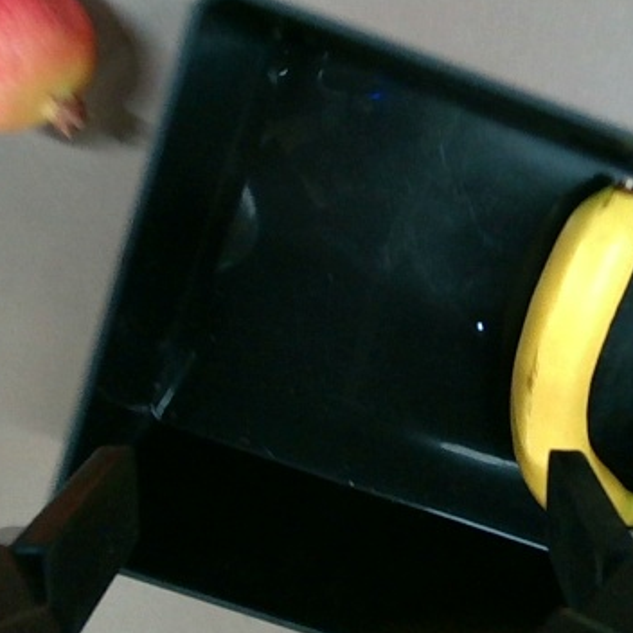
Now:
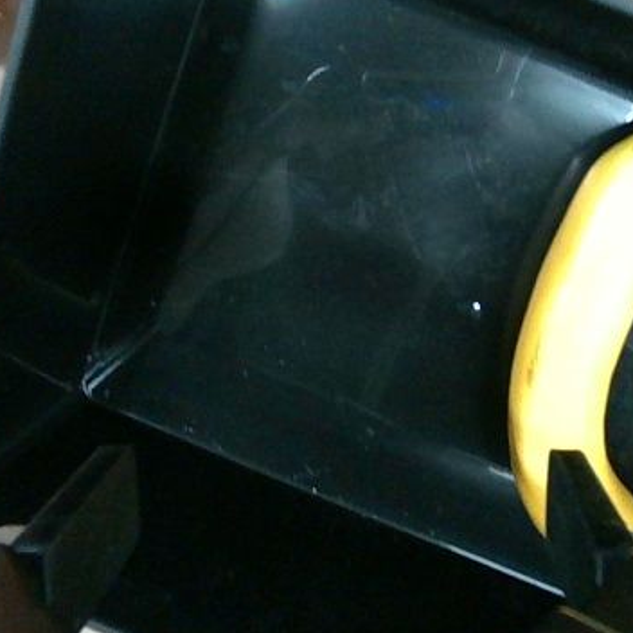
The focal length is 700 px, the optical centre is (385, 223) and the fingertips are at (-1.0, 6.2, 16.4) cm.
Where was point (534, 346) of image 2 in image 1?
[532, 359]
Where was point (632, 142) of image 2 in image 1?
[601, 200]
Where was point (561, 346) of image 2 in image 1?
[553, 359]
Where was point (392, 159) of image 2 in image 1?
[411, 214]
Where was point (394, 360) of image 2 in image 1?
[414, 372]
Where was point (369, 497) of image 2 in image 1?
[397, 485]
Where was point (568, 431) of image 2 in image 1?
[560, 427]
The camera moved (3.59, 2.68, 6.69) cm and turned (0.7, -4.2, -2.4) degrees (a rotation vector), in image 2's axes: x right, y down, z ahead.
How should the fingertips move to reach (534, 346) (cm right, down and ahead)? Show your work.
In image 1: (532, 359)
Lens distortion: small
Corrected for the turn = (532, 359) rotated by (-0.7, 4.2, 2.4) degrees = (581, 378)
Disparity in x = 581 - 534 = 47 px
Pixels from centre = 581 - 385 = 196 px
Depth = (focal length * move right - pixels from centre * move ahead) / disparity = (700 * 3.59 - 196 * 6.69) / 47 = (2513 - 1311.24) / 47 = 1201.76 / 47 = 25.6 cm
Right of the camera = (x - centre x) * depth / focal length = (534 - 385) * 25.6 / 700 = 5.4 cm
Down from the camera = (y - centre y) * depth / focal length = (346 - 223) * 25.6 / 700 = 4.5 cm
Offset = (right, down, depth) - fingertips = (5.4, 4.5, 25.6) - (-1.0, 6.2, 16.4) = (6.4, -1.7, 9.2) cm
If I closed now, would that point be between the fingertips? no
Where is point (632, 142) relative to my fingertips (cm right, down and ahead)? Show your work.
In image 1: (601, 200)
Lens distortion: small
Corrected for the turn = (601, 200) rotated by (-0.7, 4.2, 2.4) degrees = (659, 218)
Disparity in y = 218 - 142 = 76 px
Pixels from centre = 218 - 223 = -5 px
Depth = (focal length * move down - pixels from centre * move ahead) / disparity = (700 * 2.68 - (-5) * 6.69) / 76 = (1876 - (-33.45)) / 76 = 1909.45 / 76 = 25.1 cm
Right of the camera = (x - centre x) * depth / focal length = (632 - 385) * 25.1 / 700 = 8.9 cm
Down from the camera = (y - centre y) * depth / focal length = (142 - 223) * 25.1 / 700 = -2.9 cm
Offset = (right, down, depth) - fingertips = (8.9, -2.9, 25.1) - (-1.0, 6.2, 16.4) = (9.9, -9.1, 8.7) cm
If I closed now, would that point be between the fingertips? no
